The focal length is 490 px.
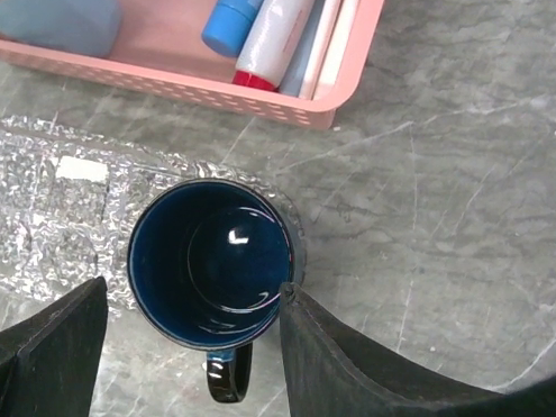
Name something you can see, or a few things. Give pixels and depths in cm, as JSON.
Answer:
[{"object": "tray", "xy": [27, 208], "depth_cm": 26.7}, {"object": "desk", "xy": [510, 186], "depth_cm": 31.8}, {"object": "dark blue mug", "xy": [212, 259], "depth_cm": 32.6}, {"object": "white red-capped tube", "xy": [280, 28], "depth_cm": 31.1}]

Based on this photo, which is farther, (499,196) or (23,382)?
(499,196)

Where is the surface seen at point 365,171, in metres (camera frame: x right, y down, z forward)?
(0.055, -0.024, 0.330)

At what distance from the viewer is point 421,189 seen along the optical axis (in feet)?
1.065

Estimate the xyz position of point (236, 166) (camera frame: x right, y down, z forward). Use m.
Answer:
(-0.030, -0.029, 0.341)

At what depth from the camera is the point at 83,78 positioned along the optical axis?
13.73 inches

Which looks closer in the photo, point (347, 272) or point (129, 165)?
point (129, 165)

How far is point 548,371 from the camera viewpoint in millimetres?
307

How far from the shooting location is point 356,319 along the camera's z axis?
32.3cm

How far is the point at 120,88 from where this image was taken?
35.4 cm

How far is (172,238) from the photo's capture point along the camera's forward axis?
0.296 meters

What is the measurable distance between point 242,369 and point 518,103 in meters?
0.231

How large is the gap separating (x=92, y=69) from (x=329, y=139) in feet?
0.517

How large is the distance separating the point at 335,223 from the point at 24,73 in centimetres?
27.1

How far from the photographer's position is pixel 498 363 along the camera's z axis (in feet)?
1.020

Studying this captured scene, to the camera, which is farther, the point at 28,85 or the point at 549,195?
the point at 28,85

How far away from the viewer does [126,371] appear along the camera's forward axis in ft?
1.116

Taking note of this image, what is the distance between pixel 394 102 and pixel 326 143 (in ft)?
0.163
